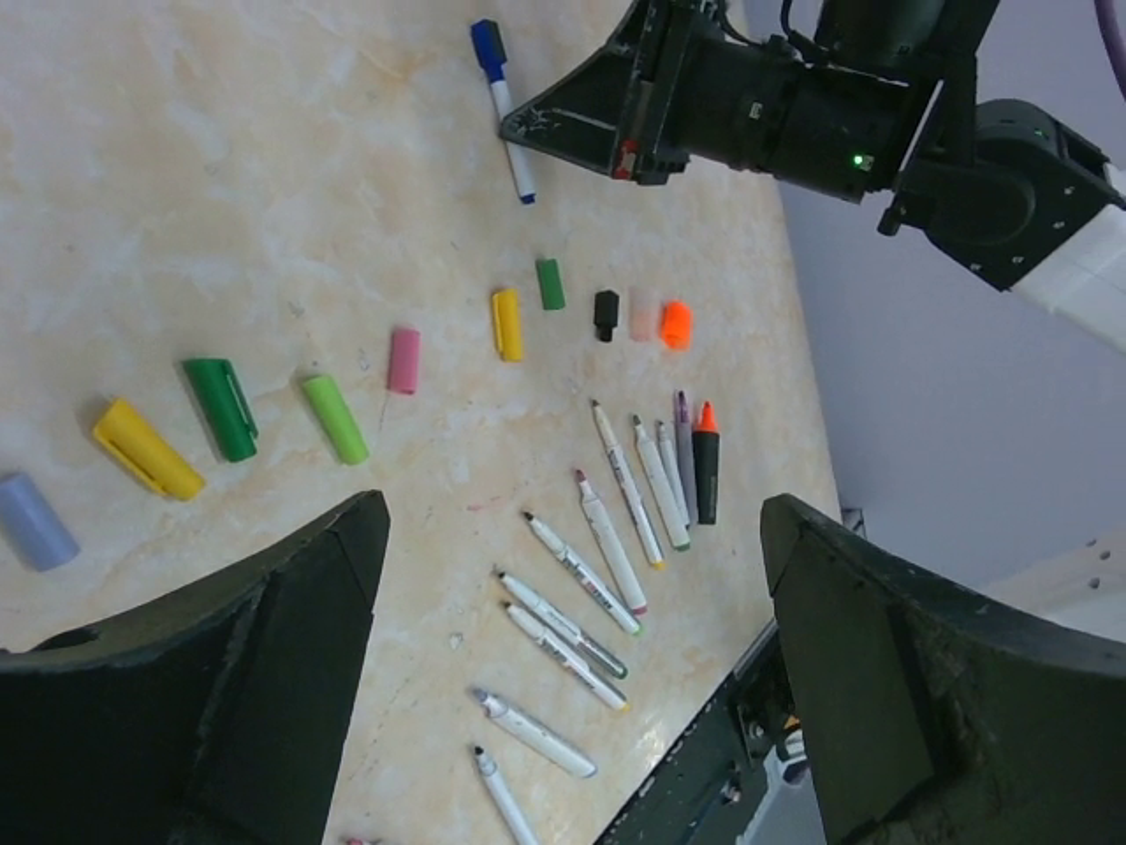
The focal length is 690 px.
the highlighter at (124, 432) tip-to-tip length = 4 cm
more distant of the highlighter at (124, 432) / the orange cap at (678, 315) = The orange cap
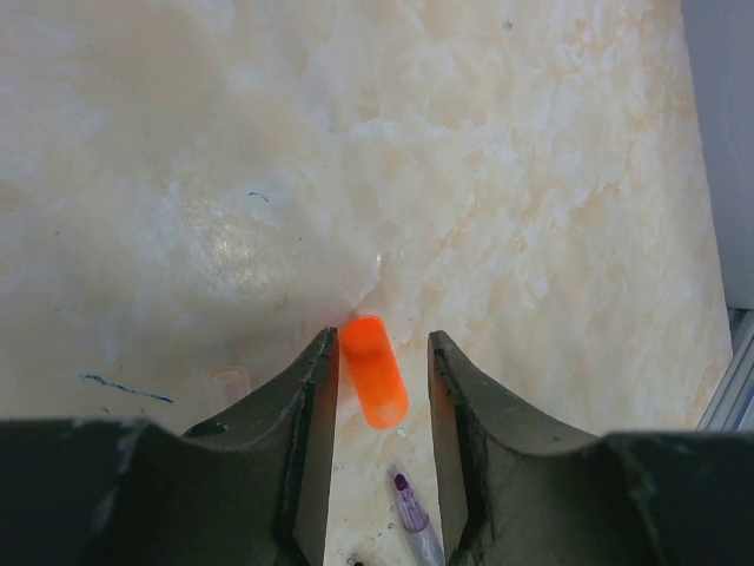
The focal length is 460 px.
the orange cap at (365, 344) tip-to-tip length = 4 cm
